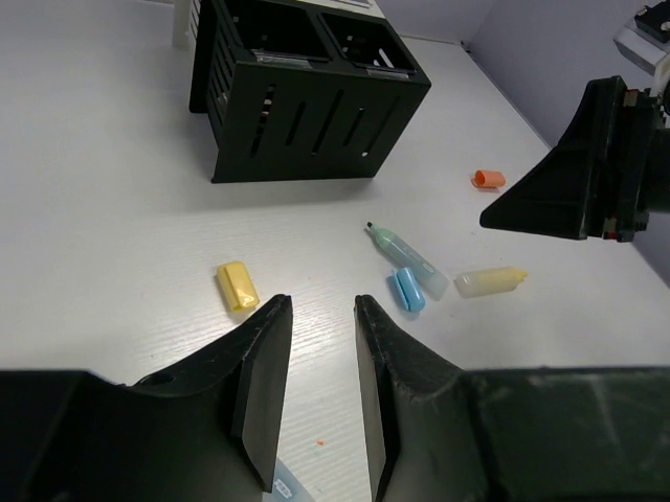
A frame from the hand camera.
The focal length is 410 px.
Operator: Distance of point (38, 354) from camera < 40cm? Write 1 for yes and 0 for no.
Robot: 1
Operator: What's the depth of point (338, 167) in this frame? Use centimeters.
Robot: 43.4
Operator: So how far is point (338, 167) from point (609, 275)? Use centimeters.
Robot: 40.6
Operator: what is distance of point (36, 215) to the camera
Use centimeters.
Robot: 30.4
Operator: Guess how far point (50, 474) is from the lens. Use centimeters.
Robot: 3.3
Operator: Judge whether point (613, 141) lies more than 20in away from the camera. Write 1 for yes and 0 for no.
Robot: 0
